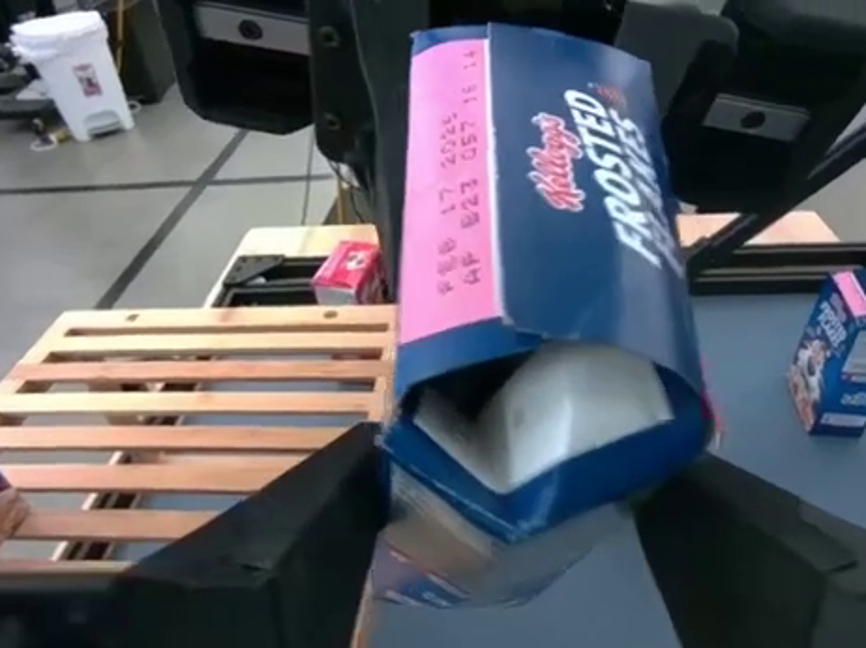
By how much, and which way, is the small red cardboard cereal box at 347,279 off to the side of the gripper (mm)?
left 99 mm
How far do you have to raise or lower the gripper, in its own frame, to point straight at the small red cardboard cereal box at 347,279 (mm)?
down 69 mm
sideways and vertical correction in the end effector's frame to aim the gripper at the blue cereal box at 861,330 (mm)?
right 283 mm / down 84 mm
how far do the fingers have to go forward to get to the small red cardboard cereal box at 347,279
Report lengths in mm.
roughly 402 mm
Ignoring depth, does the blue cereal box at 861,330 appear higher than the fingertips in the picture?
yes
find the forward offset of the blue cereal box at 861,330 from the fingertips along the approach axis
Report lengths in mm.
roughly 314 mm
